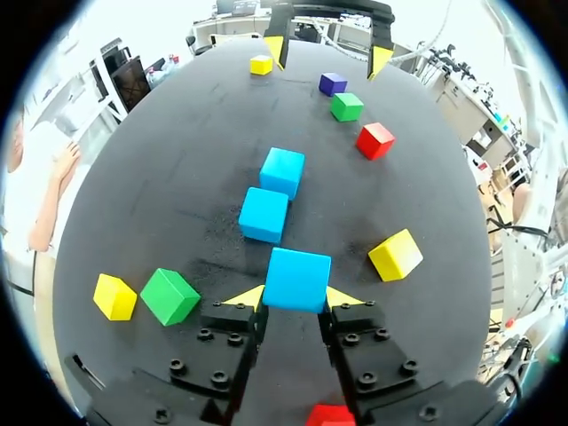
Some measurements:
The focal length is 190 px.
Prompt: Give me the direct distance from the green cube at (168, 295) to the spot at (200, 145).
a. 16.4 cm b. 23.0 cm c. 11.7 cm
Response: a.

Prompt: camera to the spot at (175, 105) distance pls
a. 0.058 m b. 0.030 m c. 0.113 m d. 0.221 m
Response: d.

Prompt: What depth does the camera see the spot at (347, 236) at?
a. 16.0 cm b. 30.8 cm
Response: a.

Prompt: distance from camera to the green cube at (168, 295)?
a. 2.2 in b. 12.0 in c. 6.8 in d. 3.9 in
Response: d.

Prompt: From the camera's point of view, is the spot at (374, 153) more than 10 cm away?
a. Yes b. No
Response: a.

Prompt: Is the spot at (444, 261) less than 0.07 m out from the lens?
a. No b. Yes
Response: a.

